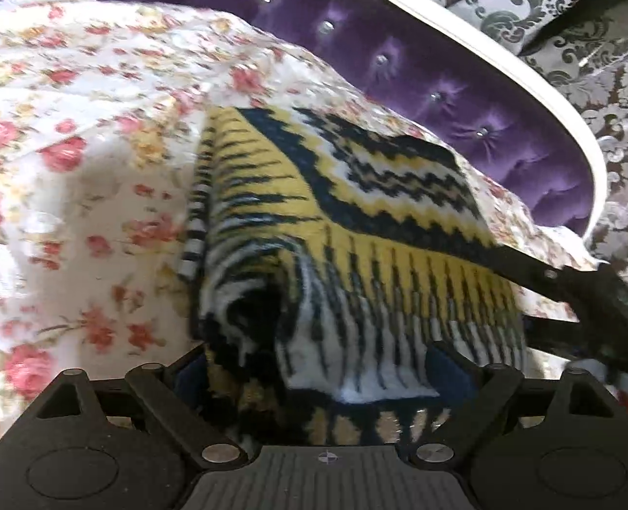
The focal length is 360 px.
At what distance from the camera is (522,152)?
497mm

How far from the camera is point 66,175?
0.133 m

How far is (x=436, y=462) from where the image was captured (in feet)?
0.183

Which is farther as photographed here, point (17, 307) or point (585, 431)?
point (17, 307)

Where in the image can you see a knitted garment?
[346,212]

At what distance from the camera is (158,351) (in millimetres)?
127

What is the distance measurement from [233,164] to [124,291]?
0.076m

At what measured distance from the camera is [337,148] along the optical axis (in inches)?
8.14

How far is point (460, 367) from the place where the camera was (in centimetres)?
10.5

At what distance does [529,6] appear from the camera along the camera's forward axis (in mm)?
354

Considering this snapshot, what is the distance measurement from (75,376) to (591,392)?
140 mm

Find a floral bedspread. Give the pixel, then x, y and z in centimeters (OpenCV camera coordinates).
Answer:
(63, 158), at (-11.4, -4.4, 13.3)

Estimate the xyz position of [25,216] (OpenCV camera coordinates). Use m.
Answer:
(-0.120, -0.017, 0.115)

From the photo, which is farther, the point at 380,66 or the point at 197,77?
the point at 380,66

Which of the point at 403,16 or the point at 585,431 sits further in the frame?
the point at 403,16

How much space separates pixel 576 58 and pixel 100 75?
1.903 feet

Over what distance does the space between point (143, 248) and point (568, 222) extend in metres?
0.714

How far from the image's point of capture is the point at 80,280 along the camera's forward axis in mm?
122

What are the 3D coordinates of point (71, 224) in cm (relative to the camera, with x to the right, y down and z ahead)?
(-10.4, -1.4, 13.0)

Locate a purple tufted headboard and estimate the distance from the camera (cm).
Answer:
[380,37], 42.3 cm
